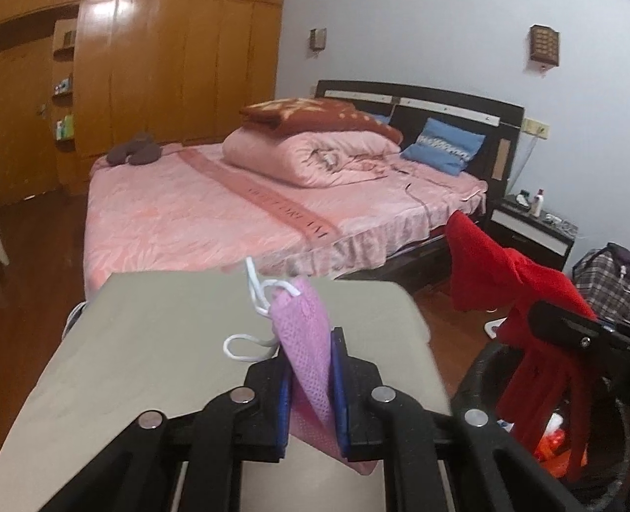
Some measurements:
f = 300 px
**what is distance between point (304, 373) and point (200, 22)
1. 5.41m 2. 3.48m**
2

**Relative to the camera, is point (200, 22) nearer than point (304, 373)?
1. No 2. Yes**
1

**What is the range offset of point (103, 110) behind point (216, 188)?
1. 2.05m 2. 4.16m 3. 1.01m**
3

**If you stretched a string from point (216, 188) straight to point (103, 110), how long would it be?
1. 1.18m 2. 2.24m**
2

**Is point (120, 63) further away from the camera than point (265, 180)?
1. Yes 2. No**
1

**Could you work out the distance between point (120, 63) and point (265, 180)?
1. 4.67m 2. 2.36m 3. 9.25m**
2

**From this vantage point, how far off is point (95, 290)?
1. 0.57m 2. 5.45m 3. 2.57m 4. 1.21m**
1

